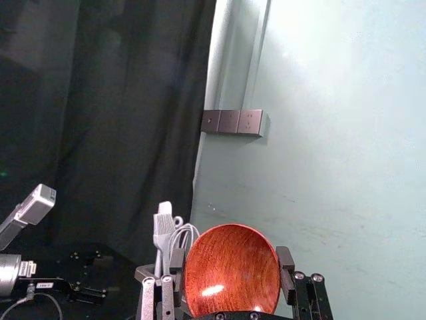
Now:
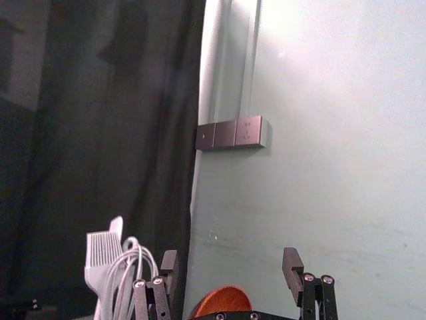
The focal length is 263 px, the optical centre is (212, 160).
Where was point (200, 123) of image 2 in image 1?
[206, 108]
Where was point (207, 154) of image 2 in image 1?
[210, 136]
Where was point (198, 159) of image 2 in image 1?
[202, 140]
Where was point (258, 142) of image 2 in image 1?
[257, 132]
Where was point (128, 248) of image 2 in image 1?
[176, 223]
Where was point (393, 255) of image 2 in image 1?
[353, 233]
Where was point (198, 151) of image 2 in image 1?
[203, 132]
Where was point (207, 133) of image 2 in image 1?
[212, 118]
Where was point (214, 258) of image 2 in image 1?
[211, 225]
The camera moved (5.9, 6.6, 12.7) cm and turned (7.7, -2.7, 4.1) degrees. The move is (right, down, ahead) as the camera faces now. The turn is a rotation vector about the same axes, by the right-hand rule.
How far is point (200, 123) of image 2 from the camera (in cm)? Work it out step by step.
Same point in image 1: (206, 108)
Lens distortion: small
Without the rotation = (206, 108) rotated by (-7.7, 2.7, -4.1) degrees = (216, 144)
Parallax in y = 144 - 123 = 21 px
Pixels from centre = 144 - 160 = -16 px
Depth = (focal length × move down - pixels from centre × move ahead) / parallax = (263 × 6.6 - (-16) × 12.7) / 21 = (1735.8 - (-203.2)) / 21 = 1939 / 21 = 92.3 cm
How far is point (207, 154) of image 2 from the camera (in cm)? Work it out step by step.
Same point in image 1: (210, 136)
Lens distortion: small
Without the rotation = (210, 136) rotated by (-7.7, 2.7, -4.1) degrees = (222, 171)
Parallax in y = 171 - 154 = 17 px
Pixels from centre = 171 - 160 = 11 px
Depth = (focal length × move down - pixels from centre × move ahead) / parallax = (263 × 6.6 - 11 × 12.7) / 17 = (1735.8 - 139.7) / 17 = 1596.1 / 17 = 93.9 cm
